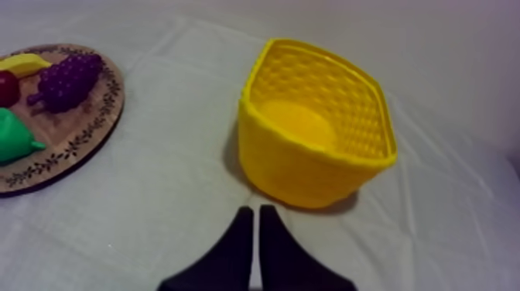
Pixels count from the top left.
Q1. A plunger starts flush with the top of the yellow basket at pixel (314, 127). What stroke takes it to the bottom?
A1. 10.6 centimeters

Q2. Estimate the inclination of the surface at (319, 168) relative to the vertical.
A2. 6°

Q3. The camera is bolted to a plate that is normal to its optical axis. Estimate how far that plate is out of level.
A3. 45°

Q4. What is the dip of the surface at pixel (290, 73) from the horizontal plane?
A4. 83°

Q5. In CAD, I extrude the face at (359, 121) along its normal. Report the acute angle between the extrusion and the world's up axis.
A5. 76°

